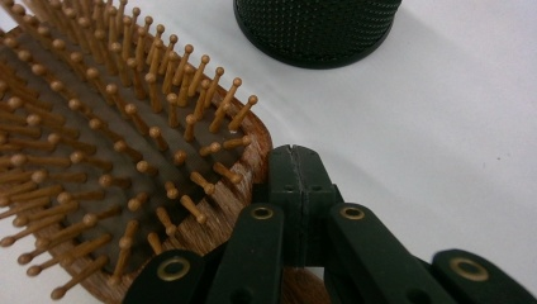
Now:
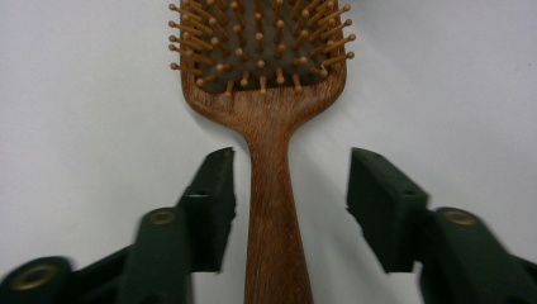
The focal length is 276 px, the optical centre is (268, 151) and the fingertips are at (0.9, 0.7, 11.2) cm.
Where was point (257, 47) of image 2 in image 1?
[149, 175]
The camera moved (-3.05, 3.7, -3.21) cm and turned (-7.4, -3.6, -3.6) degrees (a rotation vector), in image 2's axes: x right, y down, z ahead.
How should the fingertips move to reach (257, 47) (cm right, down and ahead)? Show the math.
In image 1: (149, 175)
Lens distortion: small
Corrected for the turn = (149, 175) rotated by (7.4, 3.6, 3.6) degrees = (169, 132)
Shift in x = 169 - 257 = -88 px
Pixels from centre = 169 - 268 = -99 px
Depth = (focal length * move right - pixels from centre * move ahead) / shift = (276 * (-3.05) - (-99) * (-3.21)) / (-88) = (-841.8 - 317.79) / (-88) = -1159.59 / (-88) = 13.2 cm
Right of the camera = (x - centre x) * depth / focal length = (257 - 268) * 13.2 / 276 = -0.5 cm
Down from the camera = (y - centre y) * depth / focal length = (47 - 151) * 13.2 / 276 = -5.0 cm
Offset = (right, down, depth) - fingertips = (-0.5, -5.0, 13.2) - (0.9, 0.7, 11.2) = (-1.4, -5.7, 2.0) cm
If I closed now, would that point be between the fingertips? no
